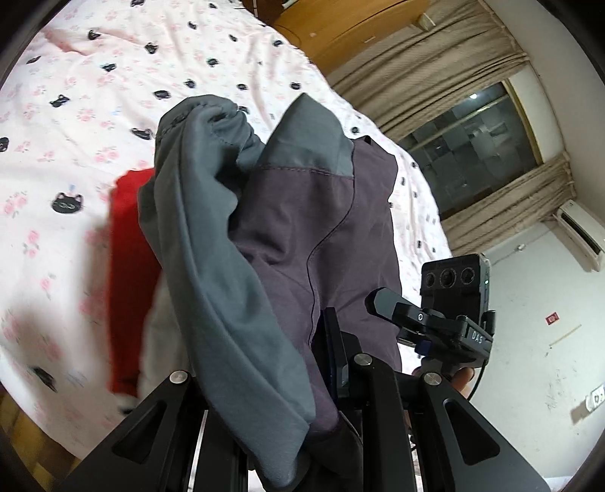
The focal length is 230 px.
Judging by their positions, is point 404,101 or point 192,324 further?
point 404,101

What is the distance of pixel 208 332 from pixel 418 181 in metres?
0.996

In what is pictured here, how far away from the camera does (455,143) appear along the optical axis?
1.621 m

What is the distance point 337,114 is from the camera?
61.7cm

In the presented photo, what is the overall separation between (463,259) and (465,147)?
2.191 m

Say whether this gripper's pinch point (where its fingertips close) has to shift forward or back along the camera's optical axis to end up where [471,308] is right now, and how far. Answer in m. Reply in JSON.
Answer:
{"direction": "forward", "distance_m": 0.047}

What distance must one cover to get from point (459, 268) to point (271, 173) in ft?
0.715

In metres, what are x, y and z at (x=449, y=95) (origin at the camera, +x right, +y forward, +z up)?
(1.237, 1.319, 1.358)

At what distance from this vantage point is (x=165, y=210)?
66 mm

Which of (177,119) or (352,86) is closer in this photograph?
(177,119)

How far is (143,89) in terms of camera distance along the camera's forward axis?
22.4cm

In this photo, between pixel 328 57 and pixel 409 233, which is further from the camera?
pixel 328 57

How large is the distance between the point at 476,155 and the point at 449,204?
599 millimetres

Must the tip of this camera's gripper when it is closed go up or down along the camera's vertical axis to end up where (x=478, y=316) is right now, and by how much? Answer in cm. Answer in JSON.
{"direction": "down", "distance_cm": 2.2}

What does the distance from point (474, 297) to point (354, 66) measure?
6.970 feet

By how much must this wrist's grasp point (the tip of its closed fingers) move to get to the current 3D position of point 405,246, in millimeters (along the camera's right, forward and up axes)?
(423, 758, 72)

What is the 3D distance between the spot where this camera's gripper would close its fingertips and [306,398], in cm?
6.7

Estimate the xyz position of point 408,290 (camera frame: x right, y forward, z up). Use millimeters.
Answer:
(355, 721, -117)

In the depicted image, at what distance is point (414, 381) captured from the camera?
0.073 meters

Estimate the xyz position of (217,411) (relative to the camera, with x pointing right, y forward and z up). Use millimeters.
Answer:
(-25, 53, -45)

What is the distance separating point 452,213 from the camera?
2.006 m

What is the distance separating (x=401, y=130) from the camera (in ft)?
5.417

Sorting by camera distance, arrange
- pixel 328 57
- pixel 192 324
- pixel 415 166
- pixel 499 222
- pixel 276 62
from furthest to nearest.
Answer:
pixel 499 222
pixel 328 57
pixel 415 166
pixel 276 62
pixel 192 324

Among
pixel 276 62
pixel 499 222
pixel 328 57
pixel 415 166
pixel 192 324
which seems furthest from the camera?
pixel 499 222

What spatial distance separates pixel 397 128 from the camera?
1648mm

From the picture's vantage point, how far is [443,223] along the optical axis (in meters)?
2.024

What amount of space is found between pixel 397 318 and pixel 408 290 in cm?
65.5
